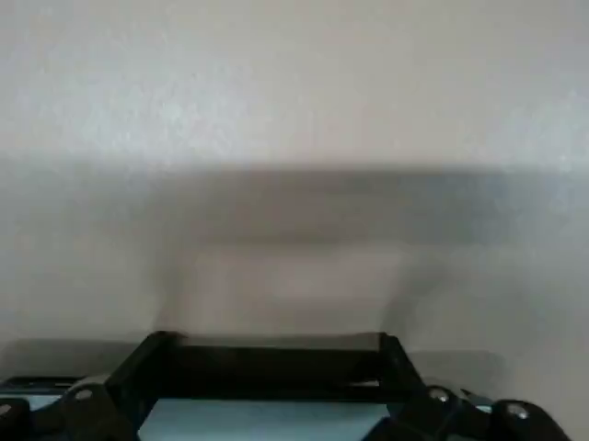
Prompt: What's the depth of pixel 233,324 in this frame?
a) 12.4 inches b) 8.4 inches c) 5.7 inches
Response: c

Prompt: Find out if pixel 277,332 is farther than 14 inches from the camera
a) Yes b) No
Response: b

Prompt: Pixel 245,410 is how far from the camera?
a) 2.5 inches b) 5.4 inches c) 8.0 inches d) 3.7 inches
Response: b

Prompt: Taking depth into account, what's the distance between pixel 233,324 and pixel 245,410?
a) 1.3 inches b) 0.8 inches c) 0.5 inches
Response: a

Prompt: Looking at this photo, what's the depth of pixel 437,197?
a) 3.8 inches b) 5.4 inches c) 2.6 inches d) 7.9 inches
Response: b

